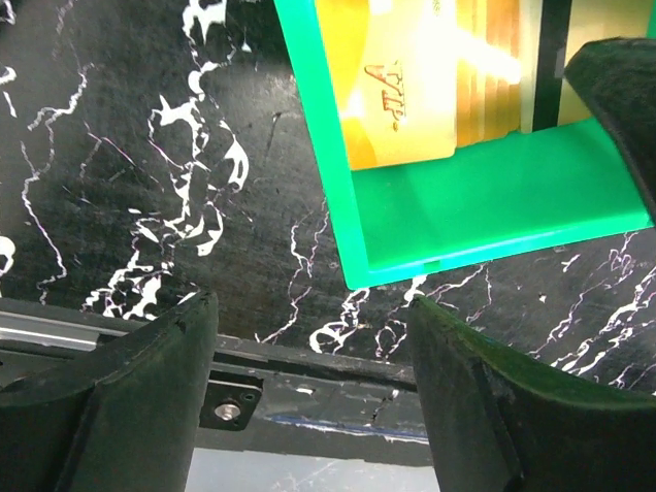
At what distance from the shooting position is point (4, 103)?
0.200m

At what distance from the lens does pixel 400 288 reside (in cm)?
30.1

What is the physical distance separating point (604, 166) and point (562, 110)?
0.039m

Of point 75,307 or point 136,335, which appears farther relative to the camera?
point 75,307

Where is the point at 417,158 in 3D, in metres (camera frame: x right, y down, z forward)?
(0.043, -0.043, 0.219)

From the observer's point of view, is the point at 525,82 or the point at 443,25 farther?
the point at 525,82

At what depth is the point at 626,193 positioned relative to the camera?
0.603ft

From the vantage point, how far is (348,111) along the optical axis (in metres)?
0.203

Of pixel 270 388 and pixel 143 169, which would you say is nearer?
pixel 143 169

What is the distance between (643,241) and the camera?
0.294 m

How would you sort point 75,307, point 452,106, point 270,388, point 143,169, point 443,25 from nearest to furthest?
point 443,25 < point 452,106 < point 143,169 < point 75,307 < point 270,388

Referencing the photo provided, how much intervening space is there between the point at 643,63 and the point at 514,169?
3.32 inches

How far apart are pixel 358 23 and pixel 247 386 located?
0.279 metres

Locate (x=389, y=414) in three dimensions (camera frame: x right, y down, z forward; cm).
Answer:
(5.6, 15.4, 40.7)

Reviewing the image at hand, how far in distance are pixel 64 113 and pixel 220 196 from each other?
8.3 centimetres

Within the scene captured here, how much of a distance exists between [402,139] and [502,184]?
0.163 ft

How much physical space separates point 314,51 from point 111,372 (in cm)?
9.5

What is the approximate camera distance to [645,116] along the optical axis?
0.424 ft

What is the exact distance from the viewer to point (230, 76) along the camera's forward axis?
20.3cm

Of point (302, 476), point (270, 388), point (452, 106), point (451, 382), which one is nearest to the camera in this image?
point (451, 382)

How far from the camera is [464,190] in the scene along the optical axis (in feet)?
0.655

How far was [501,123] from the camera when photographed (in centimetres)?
21.8

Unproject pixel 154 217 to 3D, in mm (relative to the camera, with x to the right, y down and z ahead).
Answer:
(-97, -16, 246)
